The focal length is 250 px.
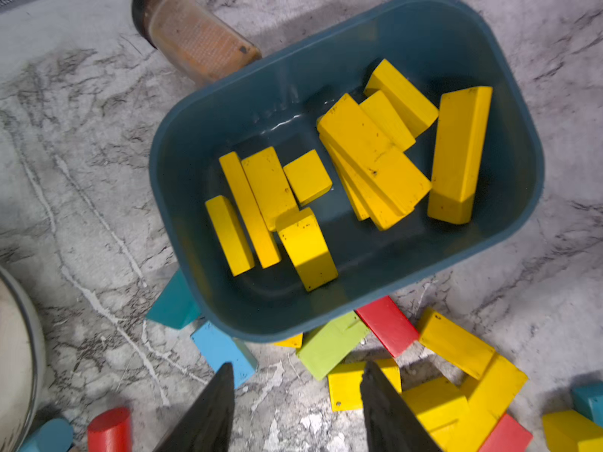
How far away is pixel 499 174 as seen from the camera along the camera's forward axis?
184mm

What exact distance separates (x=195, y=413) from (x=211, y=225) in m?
0.156

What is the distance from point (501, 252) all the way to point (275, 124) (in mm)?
221

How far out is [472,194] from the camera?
19.0cm

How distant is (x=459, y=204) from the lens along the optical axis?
0.191 metres

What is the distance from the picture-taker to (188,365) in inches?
8.63

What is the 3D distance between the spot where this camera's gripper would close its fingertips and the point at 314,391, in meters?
0.151

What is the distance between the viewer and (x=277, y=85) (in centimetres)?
18.7

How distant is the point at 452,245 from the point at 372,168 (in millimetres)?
73

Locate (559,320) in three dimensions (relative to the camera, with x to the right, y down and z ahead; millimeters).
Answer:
(221, 76, 223)

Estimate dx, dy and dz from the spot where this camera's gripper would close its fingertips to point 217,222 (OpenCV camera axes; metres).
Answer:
(-0.062, -0.054, 0.098)

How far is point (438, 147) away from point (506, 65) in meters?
0.056

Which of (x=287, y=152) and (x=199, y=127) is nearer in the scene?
(x=199, y=127)

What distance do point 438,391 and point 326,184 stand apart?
181 mm

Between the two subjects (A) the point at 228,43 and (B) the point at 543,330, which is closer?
(A) the point at 228,43

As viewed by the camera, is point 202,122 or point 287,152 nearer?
point 202,122

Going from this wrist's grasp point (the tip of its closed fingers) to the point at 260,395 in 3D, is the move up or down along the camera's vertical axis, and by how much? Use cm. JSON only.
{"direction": "down", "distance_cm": 8.8}

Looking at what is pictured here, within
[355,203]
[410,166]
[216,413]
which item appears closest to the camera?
[216,413]

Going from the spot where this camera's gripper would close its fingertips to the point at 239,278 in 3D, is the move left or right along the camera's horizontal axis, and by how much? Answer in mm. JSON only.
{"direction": "left", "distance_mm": 51}

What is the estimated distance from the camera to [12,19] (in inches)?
8.88

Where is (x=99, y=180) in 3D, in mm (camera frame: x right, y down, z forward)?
(-183, -38, 223)

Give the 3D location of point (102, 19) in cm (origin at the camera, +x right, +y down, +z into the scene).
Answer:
(-18.2, -17.6, 22.6)

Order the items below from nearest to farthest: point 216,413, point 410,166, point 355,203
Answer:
point 216,413 → point 410,166 → point 355,203

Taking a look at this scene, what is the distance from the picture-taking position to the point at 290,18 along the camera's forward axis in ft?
0.744

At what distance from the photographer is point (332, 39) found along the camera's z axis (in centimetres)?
17.1

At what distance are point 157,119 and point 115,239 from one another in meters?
0.109

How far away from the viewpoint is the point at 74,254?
0.220 m
